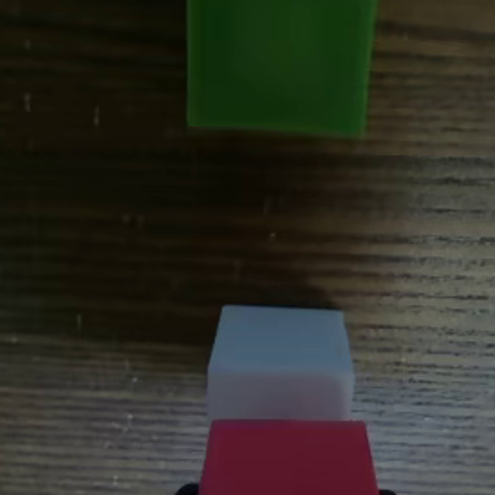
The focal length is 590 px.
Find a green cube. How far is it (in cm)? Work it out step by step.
Location: (279, 33)
Opposite edges: (188, 58), (369, 58)
Size in the image = 369 - 188 = 181 px
Physical size ≈ 2.5 cm
Depth = focal length * physical size / size in the image = 590 * 2.5 / 181 = 8.1 cm
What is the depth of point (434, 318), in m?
0.127
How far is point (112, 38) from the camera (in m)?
0.104
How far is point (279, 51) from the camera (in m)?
0.079
